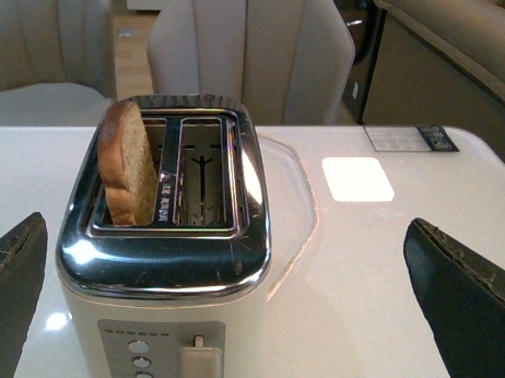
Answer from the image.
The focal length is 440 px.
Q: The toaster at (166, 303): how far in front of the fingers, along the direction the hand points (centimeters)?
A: 10.5 centimetres.
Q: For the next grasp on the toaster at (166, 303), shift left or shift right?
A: Left.
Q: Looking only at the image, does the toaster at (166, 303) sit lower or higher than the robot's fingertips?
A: Lower.
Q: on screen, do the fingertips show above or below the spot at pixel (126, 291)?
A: Above.
